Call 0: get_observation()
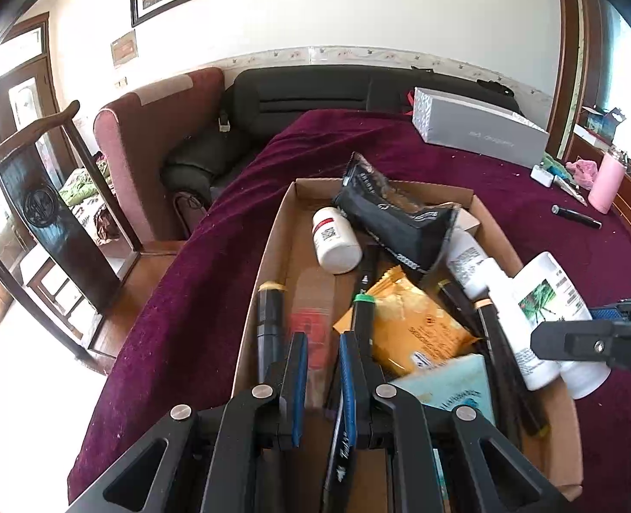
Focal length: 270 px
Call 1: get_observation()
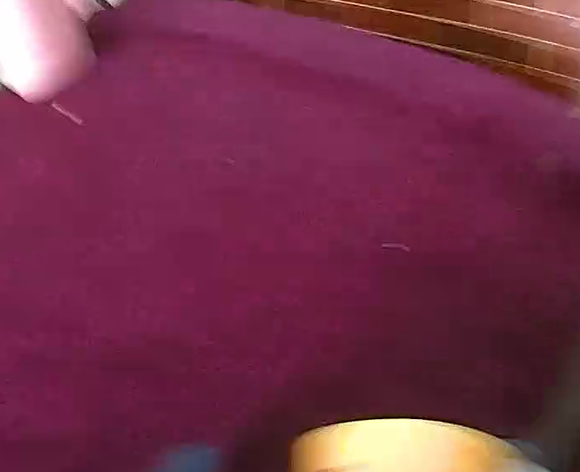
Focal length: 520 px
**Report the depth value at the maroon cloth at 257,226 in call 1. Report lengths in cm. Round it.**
The camera is 18cm from the maroon cloth at 257,226 in call 1.

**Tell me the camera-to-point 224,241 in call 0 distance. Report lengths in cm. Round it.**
Approximately 24cm.

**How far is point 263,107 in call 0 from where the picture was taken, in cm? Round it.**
132cm, roughly.

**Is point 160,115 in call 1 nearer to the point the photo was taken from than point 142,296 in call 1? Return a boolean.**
false

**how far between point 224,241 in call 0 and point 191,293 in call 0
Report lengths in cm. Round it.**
Looks like 6cm.

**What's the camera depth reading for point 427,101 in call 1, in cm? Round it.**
About 23cm from the camera.

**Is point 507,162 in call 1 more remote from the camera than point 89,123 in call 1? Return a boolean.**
false

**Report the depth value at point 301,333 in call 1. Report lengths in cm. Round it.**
Close to 15cm.

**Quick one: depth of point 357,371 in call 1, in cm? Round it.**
The depth is 14cm.

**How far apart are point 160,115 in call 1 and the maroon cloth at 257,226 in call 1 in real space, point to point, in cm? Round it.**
Best guess: 11cm.

